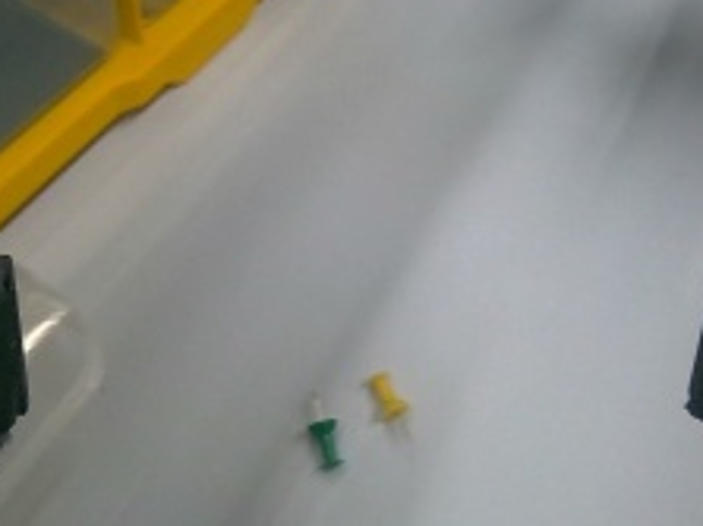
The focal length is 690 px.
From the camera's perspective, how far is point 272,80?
11.17 inches

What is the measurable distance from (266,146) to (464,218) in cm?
8.1

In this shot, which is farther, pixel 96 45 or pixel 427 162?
pixel 427 162

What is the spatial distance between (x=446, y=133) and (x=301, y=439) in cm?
13.8

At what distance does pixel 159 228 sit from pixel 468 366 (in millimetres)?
116

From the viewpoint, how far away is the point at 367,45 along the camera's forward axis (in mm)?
301

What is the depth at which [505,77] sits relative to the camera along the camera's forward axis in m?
0.300

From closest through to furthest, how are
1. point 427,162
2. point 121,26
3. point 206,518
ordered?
point 206,518, point 121,26, point 427,162

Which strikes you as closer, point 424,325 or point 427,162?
point 424,325

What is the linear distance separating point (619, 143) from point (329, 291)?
0.141 metres

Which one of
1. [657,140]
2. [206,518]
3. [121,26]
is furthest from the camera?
[657,140]

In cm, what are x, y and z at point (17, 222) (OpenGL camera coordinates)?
(-11.8, 1.4, -23.3)

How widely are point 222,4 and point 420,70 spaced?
0.089 meters

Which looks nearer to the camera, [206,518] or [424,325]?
[206,518]

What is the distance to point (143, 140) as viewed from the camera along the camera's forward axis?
259 mm

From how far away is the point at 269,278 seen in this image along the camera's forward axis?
9.19 inches

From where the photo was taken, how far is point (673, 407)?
0.227 metres

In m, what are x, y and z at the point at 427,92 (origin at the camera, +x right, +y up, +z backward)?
(0.031, 0.072, -0.290)

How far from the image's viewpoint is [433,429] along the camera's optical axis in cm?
21.3

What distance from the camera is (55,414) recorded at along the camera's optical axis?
10.4 cm

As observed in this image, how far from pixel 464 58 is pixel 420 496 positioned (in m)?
0.190

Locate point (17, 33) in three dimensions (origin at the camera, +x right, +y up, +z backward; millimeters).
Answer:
(-102, 70, -198)

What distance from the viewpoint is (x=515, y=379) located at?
0.739 ft
